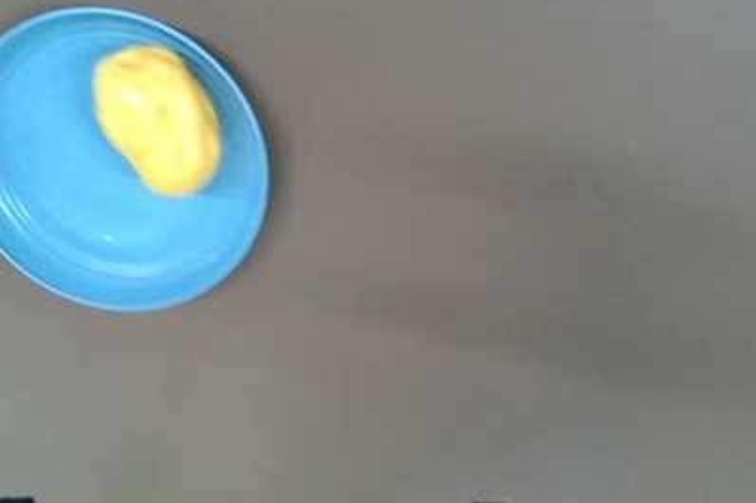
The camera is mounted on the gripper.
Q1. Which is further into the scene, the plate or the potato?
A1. the plate

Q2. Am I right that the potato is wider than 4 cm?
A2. yes

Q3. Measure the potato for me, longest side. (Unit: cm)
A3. 8.9 cm

